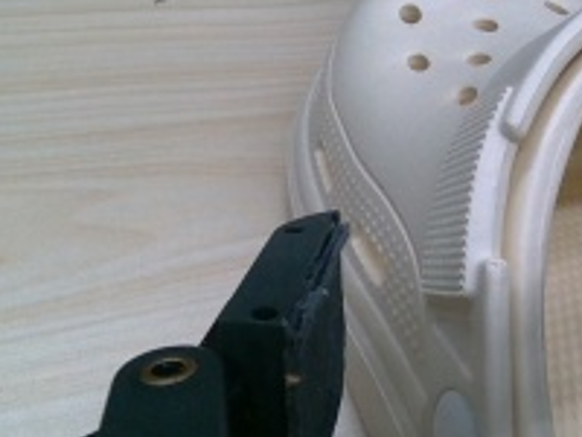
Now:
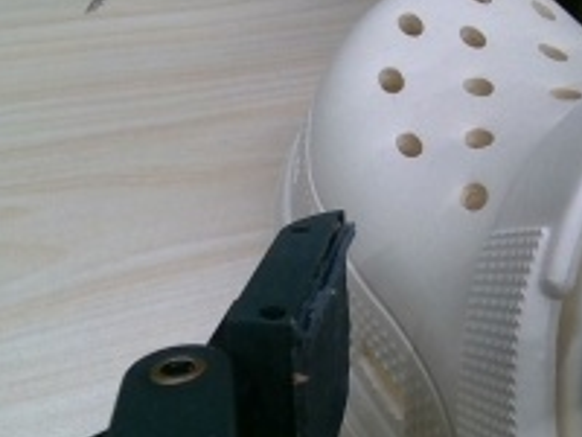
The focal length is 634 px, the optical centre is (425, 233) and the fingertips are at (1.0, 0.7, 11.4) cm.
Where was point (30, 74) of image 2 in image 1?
[104, 59]
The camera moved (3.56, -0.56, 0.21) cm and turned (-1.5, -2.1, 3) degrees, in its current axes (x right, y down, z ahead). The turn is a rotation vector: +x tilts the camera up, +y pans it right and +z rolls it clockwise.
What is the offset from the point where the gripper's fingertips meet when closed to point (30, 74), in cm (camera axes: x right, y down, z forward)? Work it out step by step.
Match in image 1: (104, 59)
Lens distortion: small
Without the rotation = (104, 59) rotated by (1.5, 2.1, -3) degrees = (122, 61)
Parallax in x = 122 - 30 = 92 px
Pixels from centre = 122 - 425 = -303 px
Depth = (focal length · move right - pixels from centre · move ahead) / parallax = (634 · 3.56 - (-303) · 0.21) / 92 = (2257.04 - (-63.63)) / 92 = 2320.67 / 92 = 25.2 cm
Right of the camera ≈ -15.9 cm
Down from the camera ≈ -6.4 cm
From the fingertips = (right, down, depth) - fingertips = (-15.9, -6.4, 25.2) - (1.0, 0.7, 11.4) = (-16.9, -7.1, 13.8) cm
Between the fingers? no
